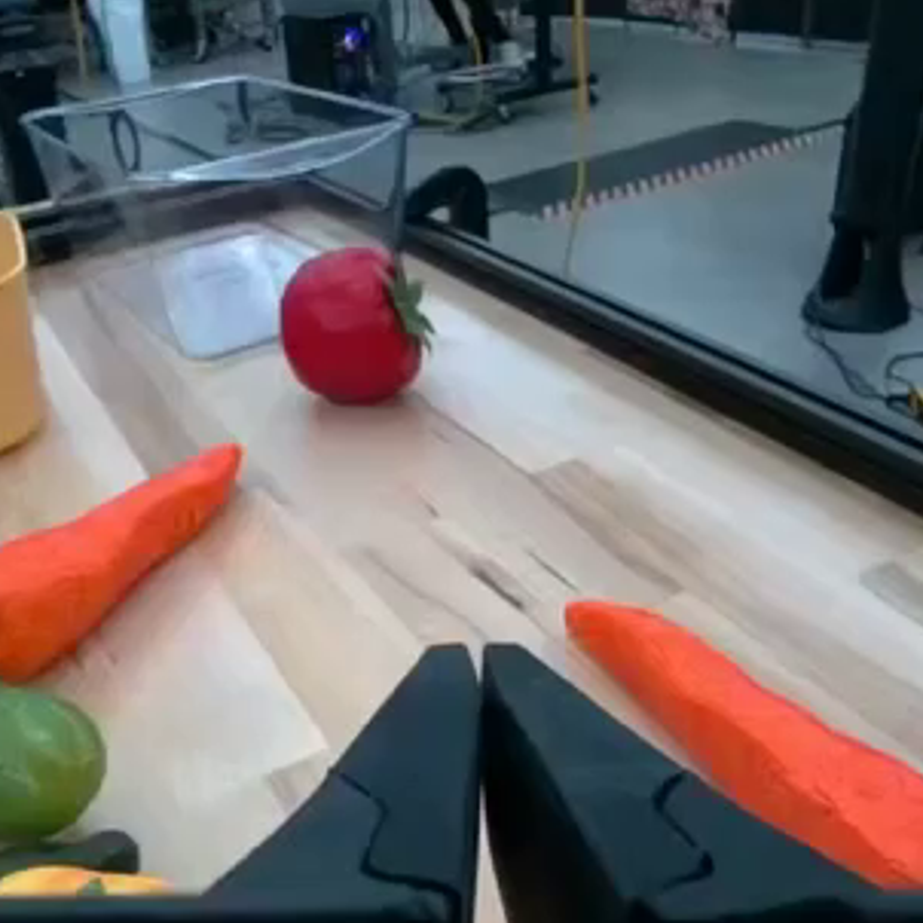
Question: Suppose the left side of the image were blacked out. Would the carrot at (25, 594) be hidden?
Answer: Yes.

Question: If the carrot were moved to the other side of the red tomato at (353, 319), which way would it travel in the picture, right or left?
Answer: Right.

